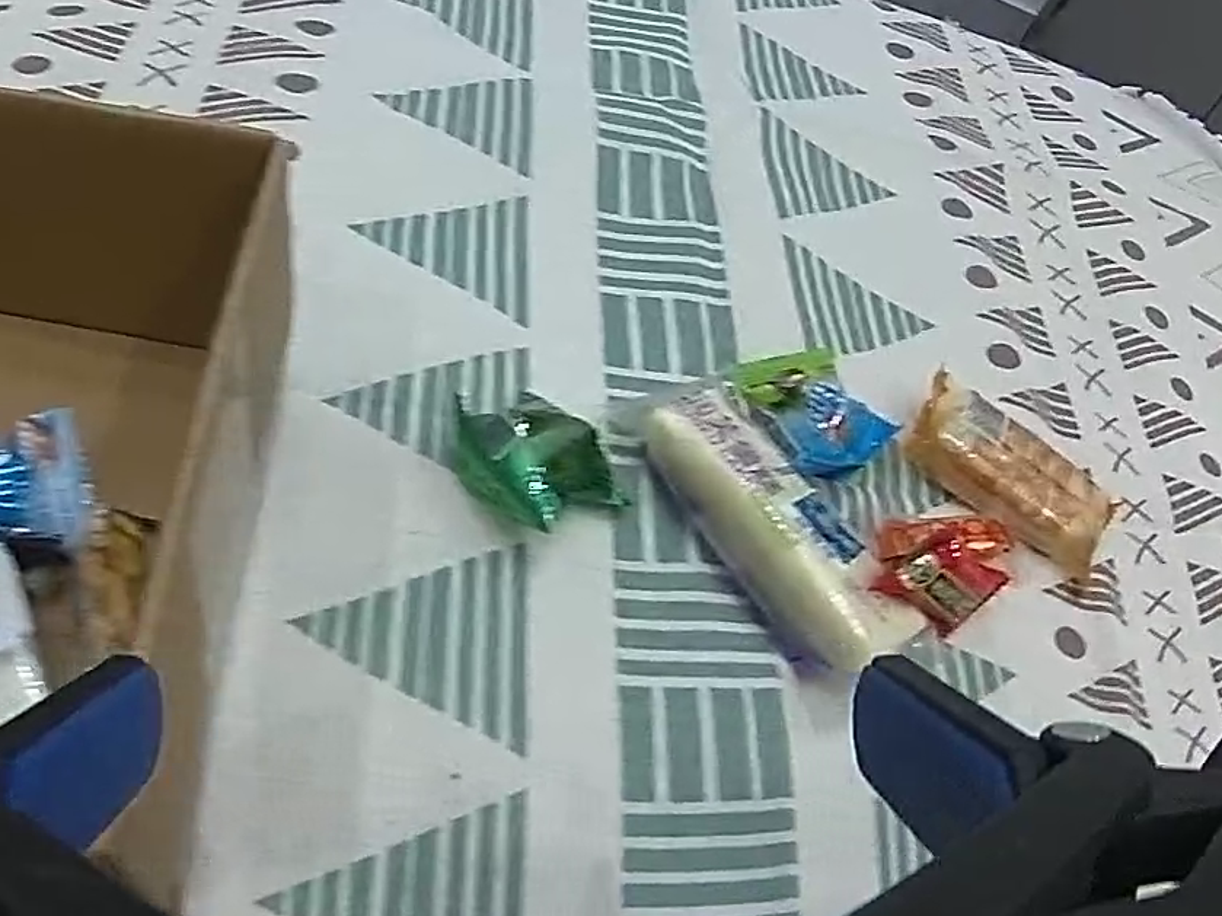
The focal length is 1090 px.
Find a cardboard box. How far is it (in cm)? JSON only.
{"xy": [8, 252], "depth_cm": 31.2}
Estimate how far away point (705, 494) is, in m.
0.344
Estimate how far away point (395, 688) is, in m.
0.301
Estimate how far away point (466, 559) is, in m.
0.332
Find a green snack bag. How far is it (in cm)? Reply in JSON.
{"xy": [525, 456], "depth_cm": 32.3}
